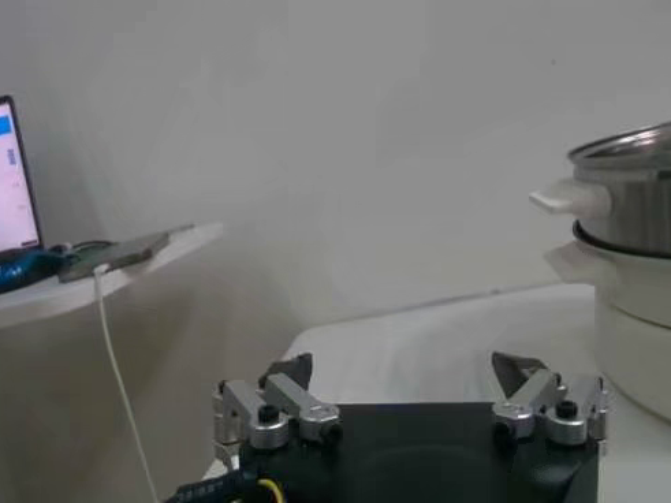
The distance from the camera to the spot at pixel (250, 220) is 0.763 meters.
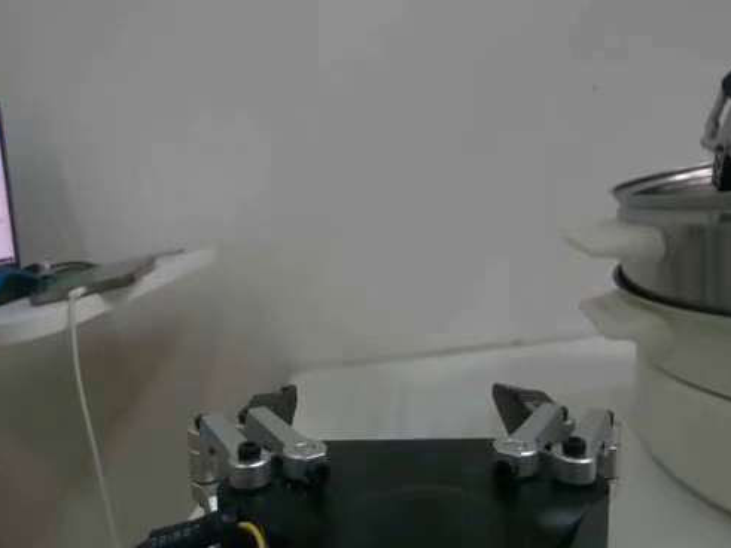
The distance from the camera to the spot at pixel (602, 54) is 0.601 meters.
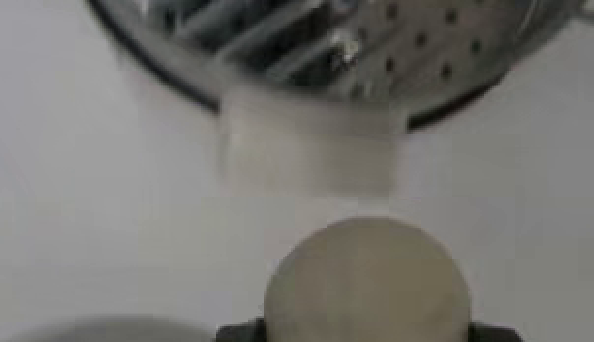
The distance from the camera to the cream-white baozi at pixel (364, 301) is 0.216 meters.
